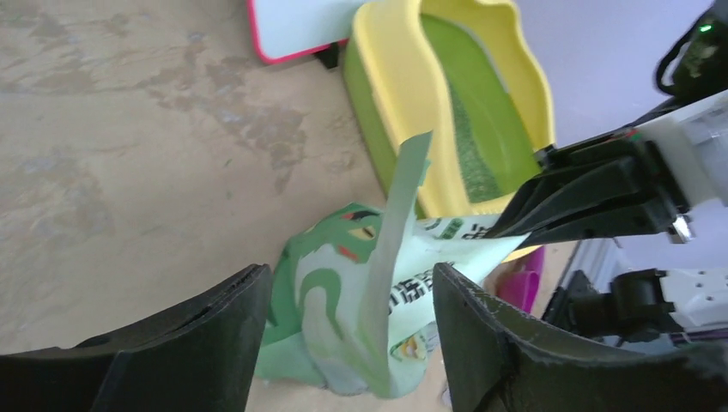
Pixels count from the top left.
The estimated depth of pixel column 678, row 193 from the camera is 21.8 cm.
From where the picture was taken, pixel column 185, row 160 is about 34.7 cm away.
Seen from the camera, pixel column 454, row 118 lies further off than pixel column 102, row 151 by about 30.2 cm.
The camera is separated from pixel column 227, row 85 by 40.3 cm.
